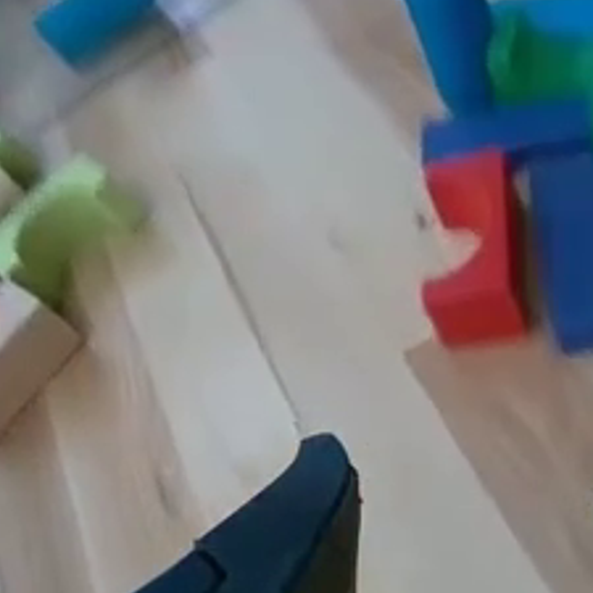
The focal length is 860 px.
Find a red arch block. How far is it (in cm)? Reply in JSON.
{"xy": [470, 299], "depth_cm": 26.9}
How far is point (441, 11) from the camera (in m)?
0.31
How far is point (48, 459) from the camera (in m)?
0.33
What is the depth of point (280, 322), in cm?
32.5
